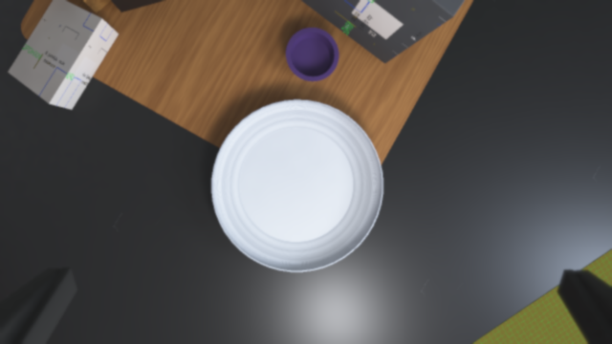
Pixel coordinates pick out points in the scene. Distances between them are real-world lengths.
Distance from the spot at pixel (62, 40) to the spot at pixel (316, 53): 24 centimeters
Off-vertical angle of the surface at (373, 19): 0°
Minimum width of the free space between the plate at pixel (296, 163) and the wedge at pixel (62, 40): 15 centimeters
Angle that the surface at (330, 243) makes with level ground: 23°
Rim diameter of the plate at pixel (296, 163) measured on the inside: 17 centimeters
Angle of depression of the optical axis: 83°
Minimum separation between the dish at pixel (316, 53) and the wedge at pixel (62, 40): 17 centimeters
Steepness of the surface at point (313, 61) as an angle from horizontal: 0°
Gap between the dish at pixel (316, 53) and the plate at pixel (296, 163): 2 centimeters
